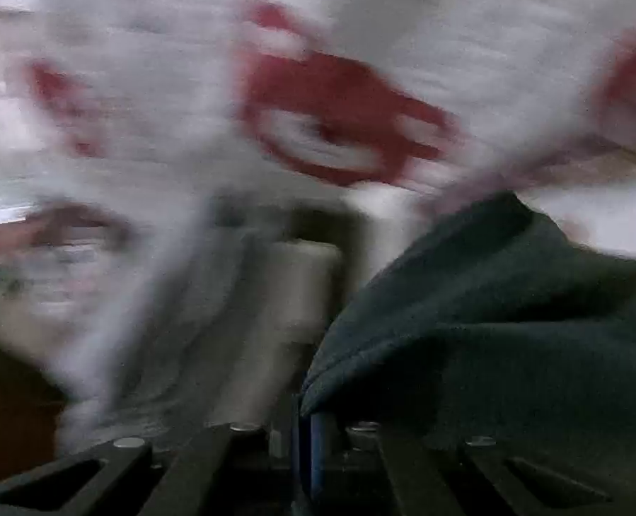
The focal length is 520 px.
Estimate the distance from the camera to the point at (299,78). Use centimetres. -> 48.7 cm
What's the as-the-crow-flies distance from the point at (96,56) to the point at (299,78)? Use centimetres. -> 31.2 cm
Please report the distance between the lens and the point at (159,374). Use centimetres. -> 35.5 cm
